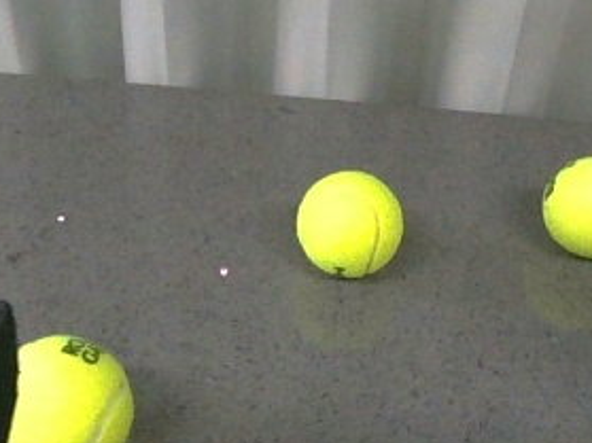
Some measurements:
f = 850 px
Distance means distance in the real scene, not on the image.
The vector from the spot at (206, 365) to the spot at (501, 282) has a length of 20.2 cm.
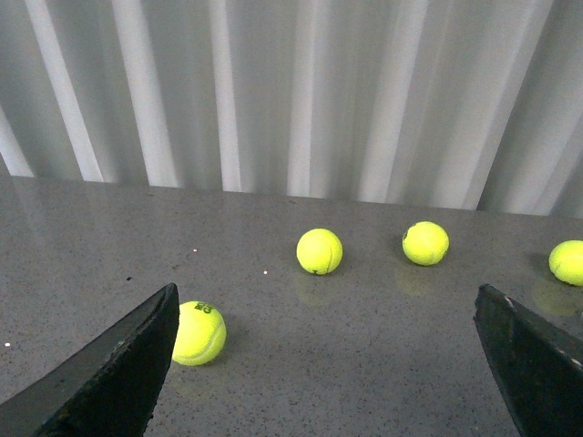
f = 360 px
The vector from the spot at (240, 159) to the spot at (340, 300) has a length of 35.4 cm.
